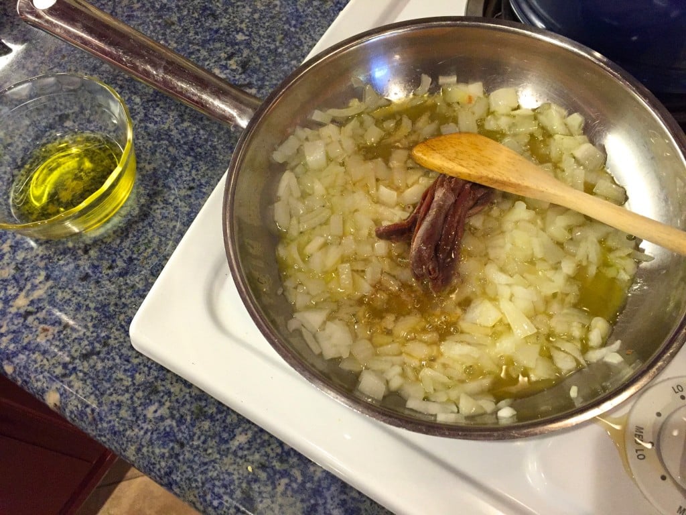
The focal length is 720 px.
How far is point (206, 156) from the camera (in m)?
0.448
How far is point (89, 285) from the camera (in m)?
0.415
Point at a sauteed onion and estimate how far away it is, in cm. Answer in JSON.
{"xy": [501, 268], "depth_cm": 41.1}
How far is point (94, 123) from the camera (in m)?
0.453
